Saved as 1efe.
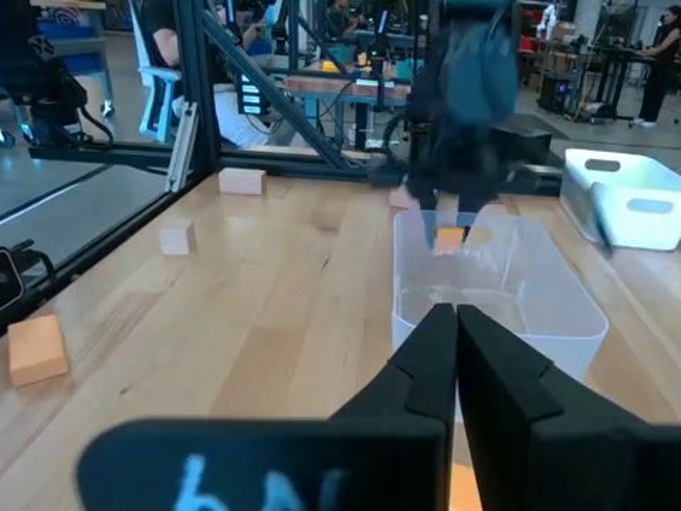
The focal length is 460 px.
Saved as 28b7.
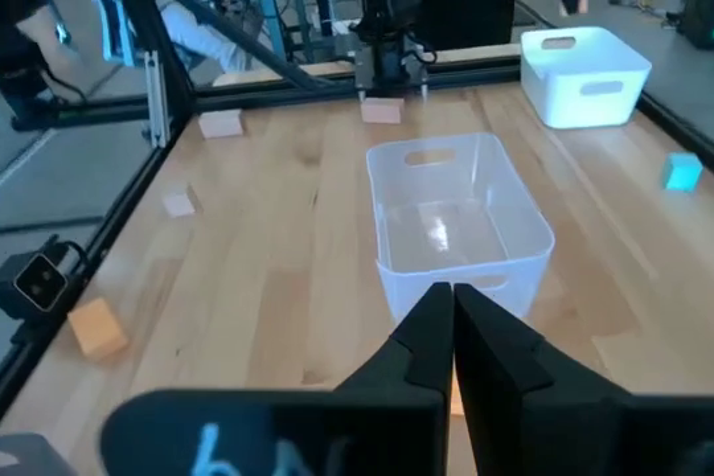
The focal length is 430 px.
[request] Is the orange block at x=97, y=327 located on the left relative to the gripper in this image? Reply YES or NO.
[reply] YES.
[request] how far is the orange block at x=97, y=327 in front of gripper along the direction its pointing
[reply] 22.3 cm.
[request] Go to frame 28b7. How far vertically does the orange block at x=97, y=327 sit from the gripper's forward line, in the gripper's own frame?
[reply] 15.1 cm down.
